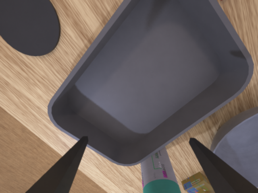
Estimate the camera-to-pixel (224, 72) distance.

Approximately 6.8 inches.

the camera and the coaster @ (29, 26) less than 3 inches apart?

No.

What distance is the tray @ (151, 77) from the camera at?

Approximately 7.4 inches.

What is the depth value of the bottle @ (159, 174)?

Approximately 6.7 inches.

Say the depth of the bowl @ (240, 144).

Approximately 9.5 inches.

